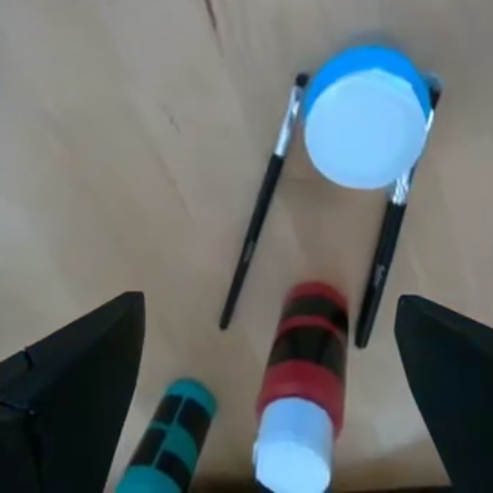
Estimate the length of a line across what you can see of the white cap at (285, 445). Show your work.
Actual span ≈ 2.6 cm
Edges: (254, 445), (331, 445)
Span in pixels = 331 − 254 = 77 px
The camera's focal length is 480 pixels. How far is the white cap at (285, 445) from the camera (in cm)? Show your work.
Depth = focal length × actual span / span in pixels = 480 × 2.6 / 77 = 16.2 cm
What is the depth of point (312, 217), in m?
0.228
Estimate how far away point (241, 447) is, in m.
0.303
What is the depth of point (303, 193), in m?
0.225
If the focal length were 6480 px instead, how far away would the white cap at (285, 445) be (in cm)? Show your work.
Depth = focal length × actual span / span in pixels = 6480 × 2.6 / 77 = 218.8 cm
